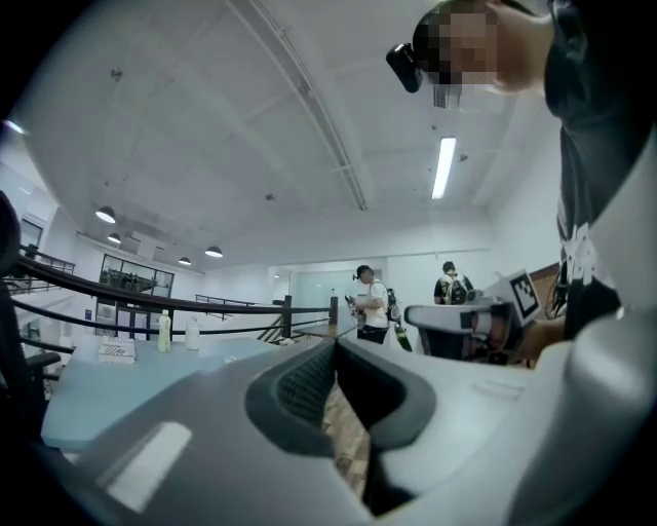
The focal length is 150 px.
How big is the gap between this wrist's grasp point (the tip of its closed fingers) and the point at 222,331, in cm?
154.7

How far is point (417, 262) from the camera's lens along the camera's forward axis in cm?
321.3

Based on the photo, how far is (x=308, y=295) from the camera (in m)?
5.89

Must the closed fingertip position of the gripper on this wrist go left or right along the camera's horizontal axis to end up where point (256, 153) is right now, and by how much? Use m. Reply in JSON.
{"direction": "left", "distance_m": 1.456}

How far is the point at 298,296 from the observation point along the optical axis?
237.41 inches

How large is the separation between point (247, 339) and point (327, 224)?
137.81 inches

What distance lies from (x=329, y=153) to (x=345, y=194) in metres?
1.26

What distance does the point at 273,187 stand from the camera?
3348 mm

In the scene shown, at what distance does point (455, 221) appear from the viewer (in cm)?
300.8

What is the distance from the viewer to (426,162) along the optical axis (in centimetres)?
235.1

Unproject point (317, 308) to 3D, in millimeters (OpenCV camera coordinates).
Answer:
(-282, 859, 2791)

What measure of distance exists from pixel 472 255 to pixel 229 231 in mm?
7436

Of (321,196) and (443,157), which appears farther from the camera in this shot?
(321,196)

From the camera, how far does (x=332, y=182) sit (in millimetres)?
3260

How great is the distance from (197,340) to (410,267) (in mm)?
3615

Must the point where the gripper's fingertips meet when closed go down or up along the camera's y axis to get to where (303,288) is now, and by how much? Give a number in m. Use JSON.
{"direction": "down", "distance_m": 0.972}

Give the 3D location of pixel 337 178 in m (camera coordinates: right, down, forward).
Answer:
(0.092, -1.829, 3.125)

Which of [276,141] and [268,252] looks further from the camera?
[268,252]

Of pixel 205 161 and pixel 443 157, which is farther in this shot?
pixel 205 161

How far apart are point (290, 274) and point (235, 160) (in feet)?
14.09

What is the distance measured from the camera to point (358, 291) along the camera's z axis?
17.616 feet

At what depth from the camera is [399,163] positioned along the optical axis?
8.224 ft

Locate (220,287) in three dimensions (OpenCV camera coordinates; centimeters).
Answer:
(-456.1, 100.5, 543.4)

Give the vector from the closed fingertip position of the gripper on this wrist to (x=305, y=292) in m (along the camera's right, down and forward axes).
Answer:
(-1.089, 1.124, 5.852)

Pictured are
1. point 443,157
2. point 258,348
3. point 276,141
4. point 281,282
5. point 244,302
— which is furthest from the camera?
point 281,282

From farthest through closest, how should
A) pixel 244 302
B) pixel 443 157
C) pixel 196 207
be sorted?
pixel 244 302 → pixel 196 207 → pixel 443 157

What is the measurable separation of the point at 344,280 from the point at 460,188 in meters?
4.41
